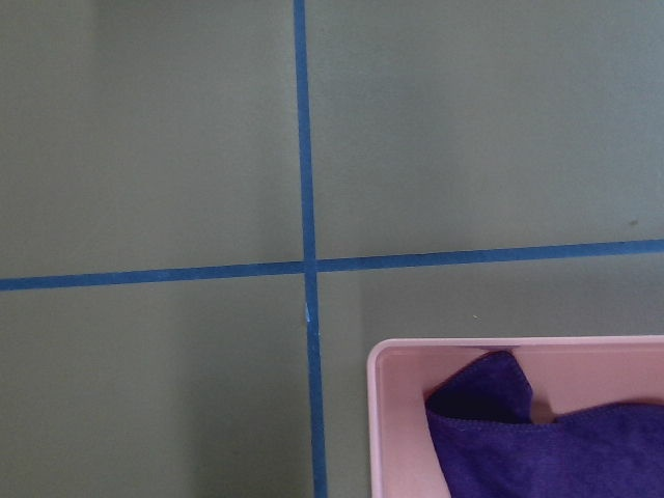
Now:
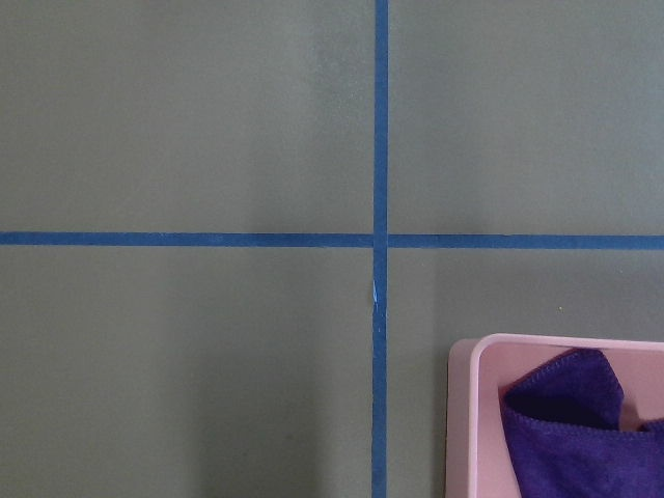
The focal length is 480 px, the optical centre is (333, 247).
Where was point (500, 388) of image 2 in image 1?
[424, 393]
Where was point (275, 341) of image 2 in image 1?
[219, 364]
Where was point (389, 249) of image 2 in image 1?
[318, 273]
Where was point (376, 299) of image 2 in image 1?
[309, 319]
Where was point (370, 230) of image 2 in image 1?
[301, 258]
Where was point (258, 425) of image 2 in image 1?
[207, 443]
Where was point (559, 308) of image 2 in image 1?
[474, 316]
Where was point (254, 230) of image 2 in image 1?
[197, 265]
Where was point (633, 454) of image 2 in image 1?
[540, 444]
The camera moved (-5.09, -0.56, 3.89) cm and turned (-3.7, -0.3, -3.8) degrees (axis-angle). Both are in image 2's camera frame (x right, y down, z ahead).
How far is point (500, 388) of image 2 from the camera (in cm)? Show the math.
Match in image 1: (424, 393)
Lens distortion: small
Corrected for the turn = (424, 393) rotated by (3.7, 0.3, 3.8) degrees = (416, 366)
Parallax in x = 416 - 500 = -84 px
Pixels from centre = 416 - 333 = 83 px
Depth = (focal length * move right - pixels from centre * move ahead) / parallax = (480 * (-5.09) - 83 * 3.89) / (-84) = (-2443.2 - 322.87) / (-84) = -2766.07 / (-84) = 32.9 cm
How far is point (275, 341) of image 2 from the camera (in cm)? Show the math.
Match in image 1: (219, 364)
Lens distortion: small
Corrected for the turn = (219, 364) rotated by (3.7, 0.3, 3.8) degrees = (217, 324)
Parallax in x = 217 - 275 = -58 px
Pixels from centre = 217 - 333 = -116 px
Depth = (focal length * move right - pixels from centre * move ahead) / parallax = (480 * (-5.09) - (-116) * 3.89) / (-58) = (-2443.2 - (-451.24)) / (-58) = -1991.96 / (-58) = 34.3 cm
